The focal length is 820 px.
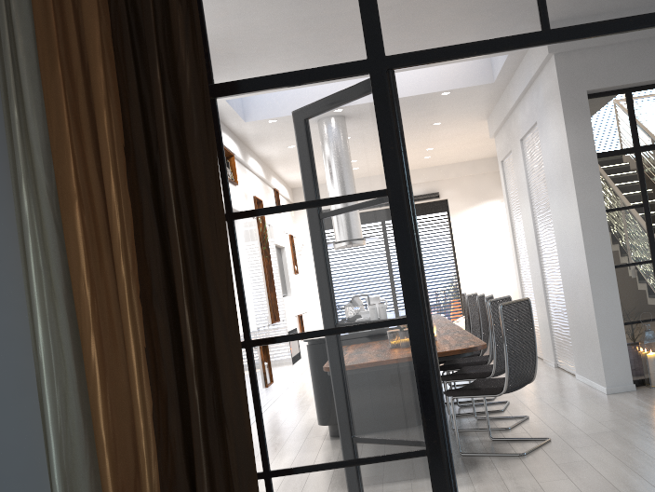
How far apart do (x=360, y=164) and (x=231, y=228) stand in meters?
0.58

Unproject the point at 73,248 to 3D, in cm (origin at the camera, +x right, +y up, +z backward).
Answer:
(-92, -1, -302)

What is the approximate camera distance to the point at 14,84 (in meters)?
3.11

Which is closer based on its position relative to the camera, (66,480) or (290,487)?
(66,480)

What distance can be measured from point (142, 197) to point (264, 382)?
0.87 m

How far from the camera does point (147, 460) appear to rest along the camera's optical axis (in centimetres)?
293

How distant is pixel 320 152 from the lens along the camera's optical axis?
130 inches

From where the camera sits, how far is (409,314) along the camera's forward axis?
3241 mm

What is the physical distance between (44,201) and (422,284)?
57.7 inches

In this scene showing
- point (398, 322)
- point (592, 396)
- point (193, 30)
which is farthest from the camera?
point (592, 396)

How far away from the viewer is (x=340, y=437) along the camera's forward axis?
3250 millimetres

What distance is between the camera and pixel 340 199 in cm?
329

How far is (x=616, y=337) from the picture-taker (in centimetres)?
724

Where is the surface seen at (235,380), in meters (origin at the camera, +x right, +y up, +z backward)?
(-0.32, -0.47, -2.87)

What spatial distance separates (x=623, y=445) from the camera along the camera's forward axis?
5240 millimetres

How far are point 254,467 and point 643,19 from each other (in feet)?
7.40

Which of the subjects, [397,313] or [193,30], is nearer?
[193,30]

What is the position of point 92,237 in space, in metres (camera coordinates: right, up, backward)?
(-0.87, 0.03, -3.07)

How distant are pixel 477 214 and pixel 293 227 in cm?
1276

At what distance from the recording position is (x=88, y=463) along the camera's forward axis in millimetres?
3026

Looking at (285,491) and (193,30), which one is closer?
(193,30)

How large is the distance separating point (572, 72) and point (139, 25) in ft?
17.1

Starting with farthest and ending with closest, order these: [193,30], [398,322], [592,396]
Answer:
1. [592,396]
2. [398,322]
3. [193,30]
